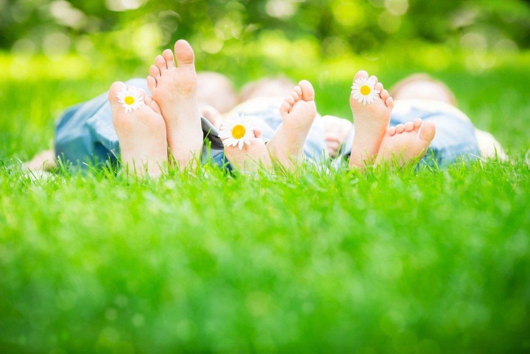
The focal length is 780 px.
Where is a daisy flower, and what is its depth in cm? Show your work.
Position in the image: (236, 131)
Edges: (219, 132), (253, 131)
Span in the image = sqrt((253 - 219)**2 + (132 - 131)**2) = 34 px
Actual span ~ 4.8 cm
Depth = focal length * actual span / span in the image = 780 * 4.8 / 34 = 110.1 cm
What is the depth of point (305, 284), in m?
0.827
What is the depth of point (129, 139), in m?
1.087
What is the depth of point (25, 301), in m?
0.828
